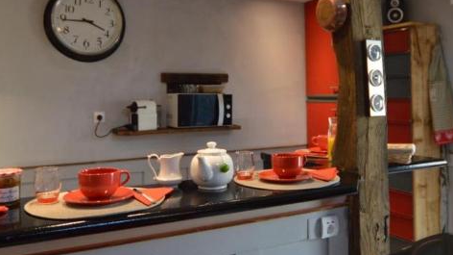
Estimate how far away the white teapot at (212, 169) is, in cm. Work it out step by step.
Endpoints: (211, 141), (211, 191)
Actual size ≈ 18.8 cm
Apparent size = 191 - 141 = 50 px
Focal length ≈ 470 px
Distance from the camera = focal length × actual size / apparent size = 470 × 18.8 / 50 = 176.7 cm
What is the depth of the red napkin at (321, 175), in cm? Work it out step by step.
Endpoints: (310, 176), (338, 173)
Actual size ≈ 11.5 cm
Apparent size = √((338 - 310)² + (176 - 173)²) = 28 px
Distance from the camera = focal length × actual size / apparent size = 470 × 11.5 / 28 = 193.0 cm
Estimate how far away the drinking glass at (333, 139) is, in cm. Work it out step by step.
Endpoints: (333, 116), (331, 161)
Actual size ≈ 21.2 cm
Apparent size = √((333 - 331)² + (161 - 116)²) = 45 px
Distance from the camera = focal length × actual size / apparent size = 470 × 21.2 / 45 = 221.4 cm
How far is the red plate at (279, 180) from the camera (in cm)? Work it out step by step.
Endpoints: (258, 176), (311, 178)
Actual size ≈ 21.7 cm
Apparent size = √((311 - 258)² + (178 - 176)²) = 53 px
Distance from the camera = focal length × actual size / apparent size = 470 × 21.7 / 53 = 192.4 cm
